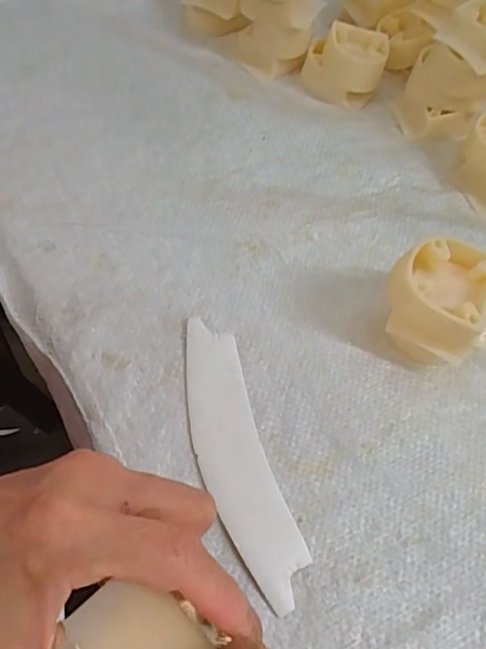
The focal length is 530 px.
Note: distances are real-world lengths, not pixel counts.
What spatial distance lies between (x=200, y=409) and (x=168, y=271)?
0.316ft

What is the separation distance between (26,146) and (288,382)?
10.03 inches

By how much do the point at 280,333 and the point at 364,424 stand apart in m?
0.073

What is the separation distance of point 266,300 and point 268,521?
13.3cm

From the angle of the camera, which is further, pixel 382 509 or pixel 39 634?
pixel 382 509

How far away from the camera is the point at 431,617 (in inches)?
9.52

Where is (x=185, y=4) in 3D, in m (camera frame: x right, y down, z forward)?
(-0.048, -0.267, 0.449)

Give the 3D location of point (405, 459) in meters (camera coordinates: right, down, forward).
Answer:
(0.087, 0.072, 0.280)

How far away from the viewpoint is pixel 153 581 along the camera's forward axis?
0.161m

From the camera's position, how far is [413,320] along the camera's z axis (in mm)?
274

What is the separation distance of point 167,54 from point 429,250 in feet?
0.955

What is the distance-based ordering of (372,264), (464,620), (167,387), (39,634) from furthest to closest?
(372,264), (167,387), (464,620), (39,634)

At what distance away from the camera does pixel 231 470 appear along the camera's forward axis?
0.887ft

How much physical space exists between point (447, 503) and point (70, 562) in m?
0.193

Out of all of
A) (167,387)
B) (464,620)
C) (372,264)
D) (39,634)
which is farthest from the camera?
(372,264)

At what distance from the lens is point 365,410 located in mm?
294

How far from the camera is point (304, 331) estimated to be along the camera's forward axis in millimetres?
319

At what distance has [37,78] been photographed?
0.418 m

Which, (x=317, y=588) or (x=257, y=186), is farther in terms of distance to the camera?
(x=257, y=186)

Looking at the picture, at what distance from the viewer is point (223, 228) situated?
349 millimetres

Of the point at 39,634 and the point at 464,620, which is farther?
the point at 464,620

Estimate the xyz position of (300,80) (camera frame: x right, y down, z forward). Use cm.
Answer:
(4.8, -20.1, 44.1)

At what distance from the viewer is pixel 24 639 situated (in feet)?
0.529
